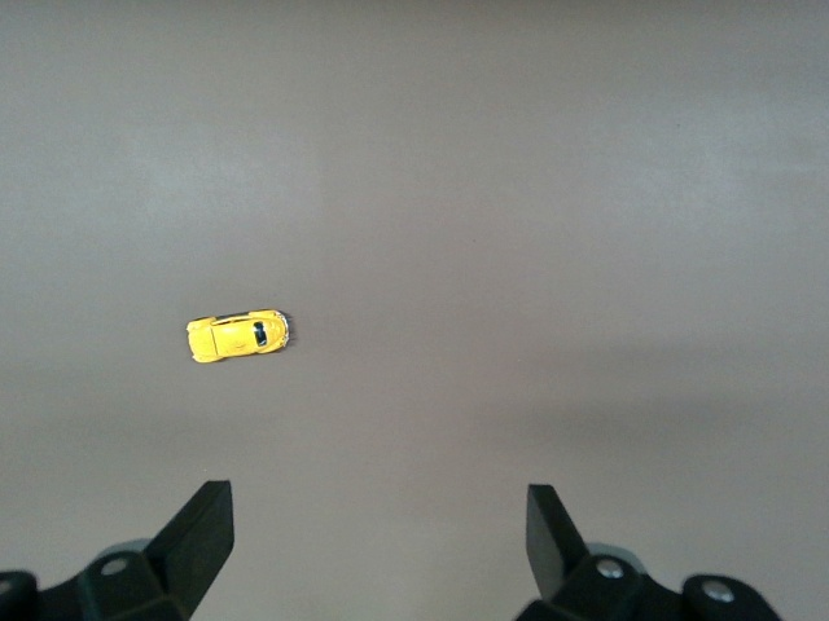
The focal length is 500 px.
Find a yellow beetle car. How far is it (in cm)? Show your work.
Location: (220, 337)
Endpoints: (190, 342), (288, 326)
Apparent span = sqrt((288 - 190)**2 + (342 - 326)**2) = 99 px
Actual span ~ 10.8 cm
Distance from the camera = focal length * actual span / apparent span = 500 * 10.8 / 99 = 54.5 cm
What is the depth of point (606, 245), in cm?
54.5
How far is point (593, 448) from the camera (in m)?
0.578
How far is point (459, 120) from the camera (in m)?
0.527
